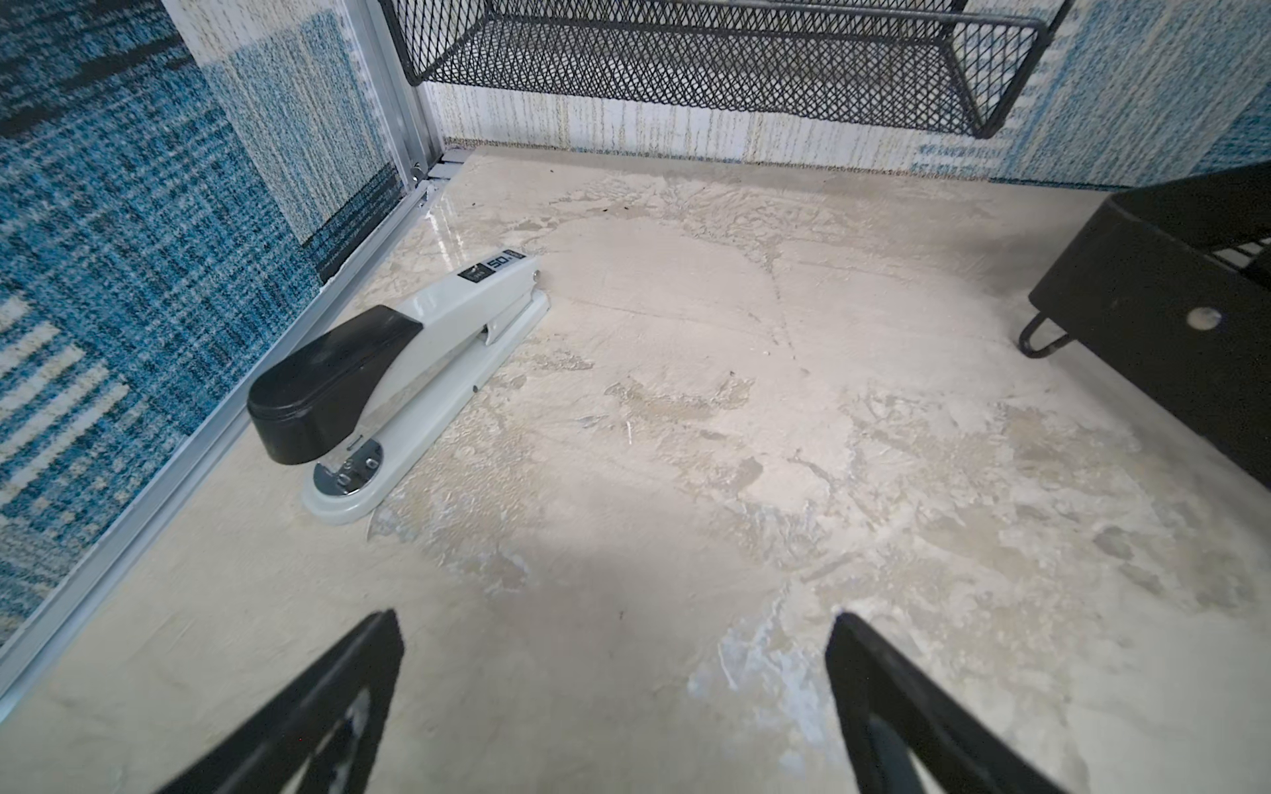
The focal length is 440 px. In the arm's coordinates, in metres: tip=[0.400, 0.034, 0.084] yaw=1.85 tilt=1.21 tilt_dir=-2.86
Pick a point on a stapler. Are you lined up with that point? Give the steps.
Stapler: at (355, 403)
Where the gripper would land if lowered vertically: (617, 701)
Error right in the image ~ -0.097 m
Error up in the image ~ 0.082 m
Image right, in the arm's axes = (cos(yaw), sin(yaw)) = (cos(1.85), sin(1.85)) = (-0.276, 0.961)
Image up, in the arm's axes = (-sin(yaw), cos(yaw)) = (-0.961, -0.276)
Move = error right * image right + error up * image up = -0.097 * (-0.276, 0.961) + 0.082 * (-0.961, -0.276) = (-0.052, -0.116) m
Target = tip + move = (0.400, 0.034) + (-0.052, -0.116) = (0.348, -0.082) m
Length of the move = sqrt((-0.052)**2 + (-0.116)**2) = 0.127 m
Lined up (within 0.02 m)? 0.127 >= 0.02, so no
